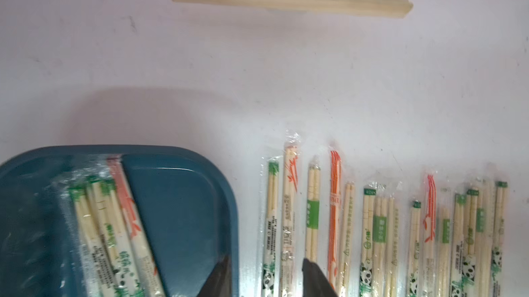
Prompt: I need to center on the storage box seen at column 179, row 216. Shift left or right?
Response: left

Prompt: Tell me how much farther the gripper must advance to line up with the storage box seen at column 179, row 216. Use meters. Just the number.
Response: 0.100

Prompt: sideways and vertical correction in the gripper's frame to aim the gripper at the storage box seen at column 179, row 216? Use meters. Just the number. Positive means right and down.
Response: -0.080, 0.061

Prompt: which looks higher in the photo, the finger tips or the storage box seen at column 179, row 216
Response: the storage box seen at column 179, row 216

